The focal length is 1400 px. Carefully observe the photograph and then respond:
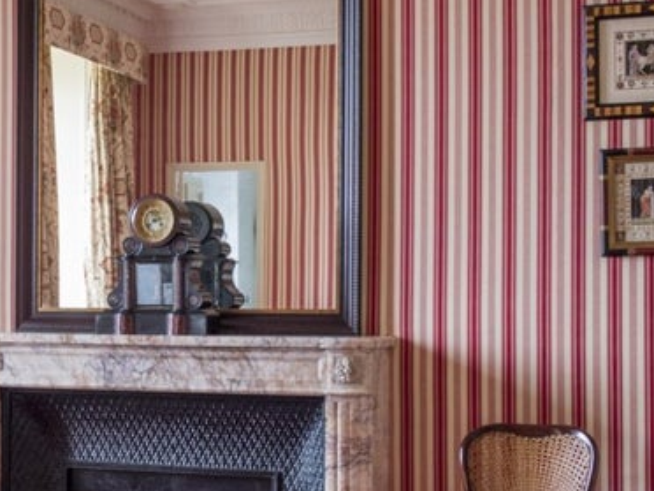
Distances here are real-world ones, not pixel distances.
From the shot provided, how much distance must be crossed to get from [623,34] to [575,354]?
1.01m

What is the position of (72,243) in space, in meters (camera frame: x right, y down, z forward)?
(-0.89, -0.01, 4.87)

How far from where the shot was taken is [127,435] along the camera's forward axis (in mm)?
4742

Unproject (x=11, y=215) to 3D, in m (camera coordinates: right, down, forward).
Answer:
(-1.14, -0.11, 4.97)

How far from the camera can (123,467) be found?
4.74 meters

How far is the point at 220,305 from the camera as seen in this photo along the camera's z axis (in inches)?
187

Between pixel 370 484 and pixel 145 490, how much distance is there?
80 cm

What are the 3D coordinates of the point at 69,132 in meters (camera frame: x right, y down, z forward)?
(-0.91, -0.40, 4.91)

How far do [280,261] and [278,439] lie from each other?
0.59 m

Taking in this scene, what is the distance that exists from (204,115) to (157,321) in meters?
0.72

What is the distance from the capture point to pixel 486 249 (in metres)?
4.65

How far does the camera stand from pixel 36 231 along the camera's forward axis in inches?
193

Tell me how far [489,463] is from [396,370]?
44 centimetres

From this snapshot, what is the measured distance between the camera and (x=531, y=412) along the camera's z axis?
15.1 feet

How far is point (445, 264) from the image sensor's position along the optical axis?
468cm

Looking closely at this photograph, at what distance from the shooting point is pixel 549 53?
465 centimetres

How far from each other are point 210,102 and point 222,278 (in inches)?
23.5

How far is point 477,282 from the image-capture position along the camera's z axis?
4.65 meters
